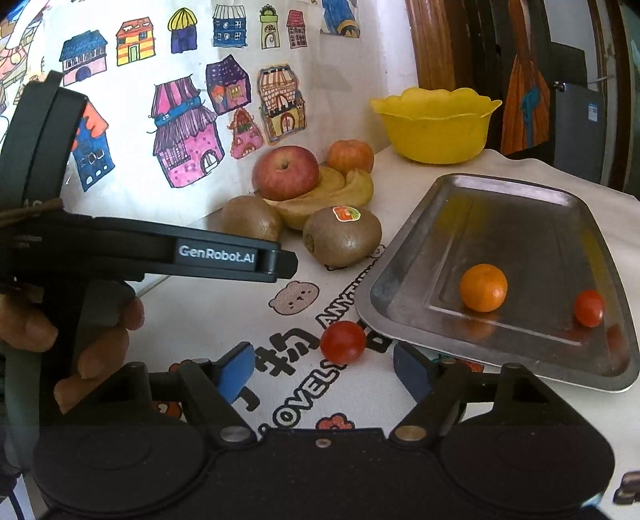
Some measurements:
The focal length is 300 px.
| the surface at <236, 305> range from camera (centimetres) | 22.7 |
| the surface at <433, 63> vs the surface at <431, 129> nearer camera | surface at <431, 129> |
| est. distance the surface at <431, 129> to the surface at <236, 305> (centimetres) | 34.5 |
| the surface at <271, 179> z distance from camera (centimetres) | 31.3 |
